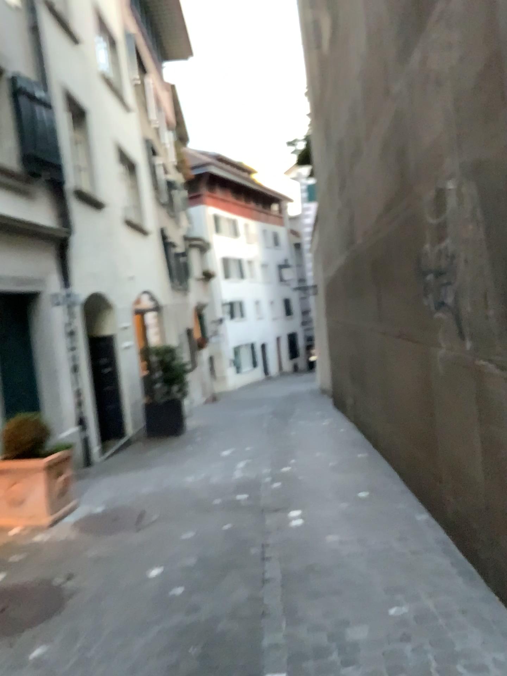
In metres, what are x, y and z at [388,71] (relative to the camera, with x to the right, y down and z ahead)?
(0.93, -1.78, 3.90)

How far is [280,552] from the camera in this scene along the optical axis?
11.8 feet

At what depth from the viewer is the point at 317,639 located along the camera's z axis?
2557mm

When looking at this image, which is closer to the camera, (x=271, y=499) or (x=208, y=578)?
(x=208, y=578)

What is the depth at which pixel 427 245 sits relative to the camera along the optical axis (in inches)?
127

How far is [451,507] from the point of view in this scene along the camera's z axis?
3221mm

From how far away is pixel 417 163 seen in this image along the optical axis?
3.29 meters

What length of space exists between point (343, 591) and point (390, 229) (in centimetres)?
250

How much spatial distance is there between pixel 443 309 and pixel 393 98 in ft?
5.30

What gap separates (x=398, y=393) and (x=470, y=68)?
2.59 meters

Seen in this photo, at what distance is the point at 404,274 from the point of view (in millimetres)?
3916

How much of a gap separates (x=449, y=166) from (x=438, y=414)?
1.42 m

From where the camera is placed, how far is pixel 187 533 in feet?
13.5

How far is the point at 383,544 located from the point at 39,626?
6.59 ft

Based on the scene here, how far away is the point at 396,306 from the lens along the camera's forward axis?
14.0ft

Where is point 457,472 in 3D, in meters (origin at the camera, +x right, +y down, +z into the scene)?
(1.10, 0.76, 3.05)

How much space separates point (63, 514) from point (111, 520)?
1.80 ft

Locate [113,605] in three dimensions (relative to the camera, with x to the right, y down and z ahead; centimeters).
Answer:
(-76, 150, 311)

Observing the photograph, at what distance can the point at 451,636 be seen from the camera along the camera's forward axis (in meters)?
2.41
